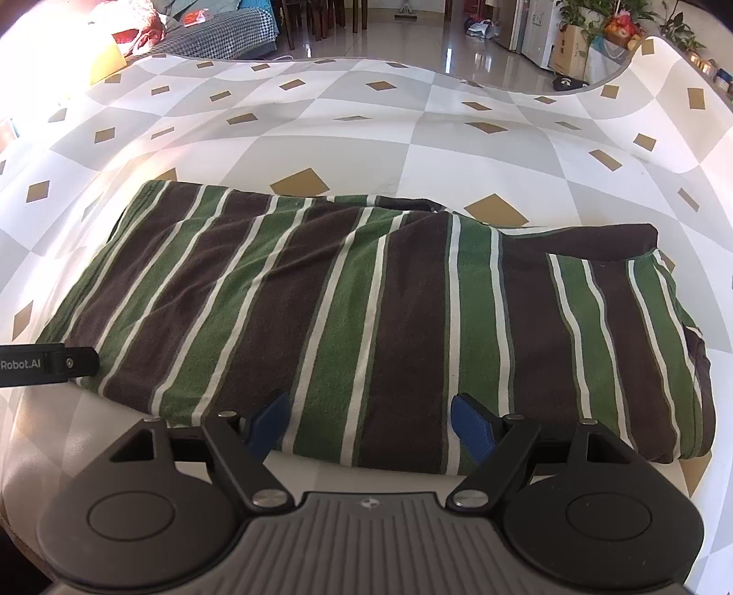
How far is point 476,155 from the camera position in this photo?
0.317m

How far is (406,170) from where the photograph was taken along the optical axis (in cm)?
29.7

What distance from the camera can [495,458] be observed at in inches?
2.77

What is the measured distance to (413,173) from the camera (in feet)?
0.966

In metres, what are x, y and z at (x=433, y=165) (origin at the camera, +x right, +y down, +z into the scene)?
(0.062, -0.148, 0.303)

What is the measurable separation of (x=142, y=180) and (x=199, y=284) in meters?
0.230

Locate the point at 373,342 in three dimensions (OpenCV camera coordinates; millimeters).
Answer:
(2, 13, 187)

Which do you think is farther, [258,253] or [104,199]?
[104,199]

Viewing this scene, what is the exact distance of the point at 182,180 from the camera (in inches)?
12.02

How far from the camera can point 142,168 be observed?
0.340 m

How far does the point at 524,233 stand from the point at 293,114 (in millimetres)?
390

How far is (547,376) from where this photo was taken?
16.9cm

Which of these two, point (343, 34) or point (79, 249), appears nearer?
point (79, 249)

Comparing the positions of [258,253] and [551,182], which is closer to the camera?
[258,253]

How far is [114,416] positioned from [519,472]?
21.2cm

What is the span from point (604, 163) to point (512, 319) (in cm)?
33.8

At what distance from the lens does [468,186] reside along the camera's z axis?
286mm
